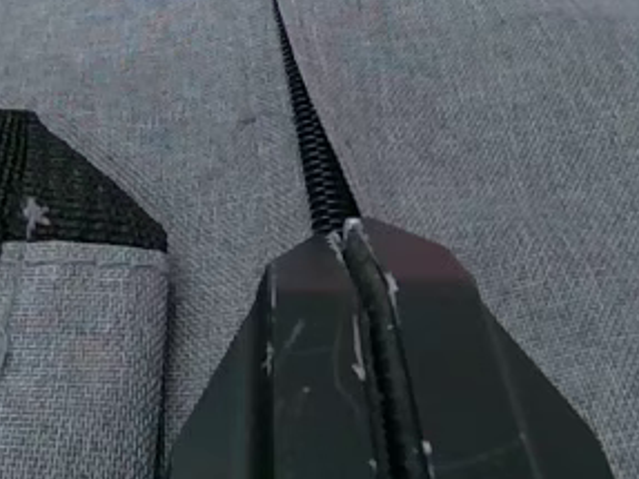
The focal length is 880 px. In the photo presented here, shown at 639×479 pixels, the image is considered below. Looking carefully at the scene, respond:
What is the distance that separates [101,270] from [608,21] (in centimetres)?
9.3

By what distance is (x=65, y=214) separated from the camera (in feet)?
0.357

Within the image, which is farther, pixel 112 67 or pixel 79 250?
pixel 112 67

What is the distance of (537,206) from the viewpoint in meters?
0.117

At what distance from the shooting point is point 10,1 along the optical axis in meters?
0.154

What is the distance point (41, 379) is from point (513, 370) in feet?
0.164

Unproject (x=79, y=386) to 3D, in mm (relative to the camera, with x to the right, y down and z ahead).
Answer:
(-25, 15, 91)

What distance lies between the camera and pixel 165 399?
97mm

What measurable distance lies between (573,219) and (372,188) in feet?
0.086

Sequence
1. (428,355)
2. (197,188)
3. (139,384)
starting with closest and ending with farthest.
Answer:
1. (428,355)
2. (139,384)
3. (197,188)

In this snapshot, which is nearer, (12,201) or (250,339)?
(250,339)

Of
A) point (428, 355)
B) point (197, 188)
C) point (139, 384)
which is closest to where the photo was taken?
point (428, 355)

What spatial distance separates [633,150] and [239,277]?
58mm

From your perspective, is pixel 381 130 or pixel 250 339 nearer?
pixel 250 339

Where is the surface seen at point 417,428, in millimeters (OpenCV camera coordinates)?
(7, 13, 63)

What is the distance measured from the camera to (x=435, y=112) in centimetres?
12.8

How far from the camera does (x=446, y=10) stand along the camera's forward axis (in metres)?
0.145

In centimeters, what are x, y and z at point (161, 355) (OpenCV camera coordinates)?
(-1.8, 1.3, 9.8)

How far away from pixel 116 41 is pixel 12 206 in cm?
4.6

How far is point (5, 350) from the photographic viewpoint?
95 millimetres

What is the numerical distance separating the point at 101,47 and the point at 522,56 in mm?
68

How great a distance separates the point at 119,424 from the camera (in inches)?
3.51

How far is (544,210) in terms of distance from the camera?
116 millimetres
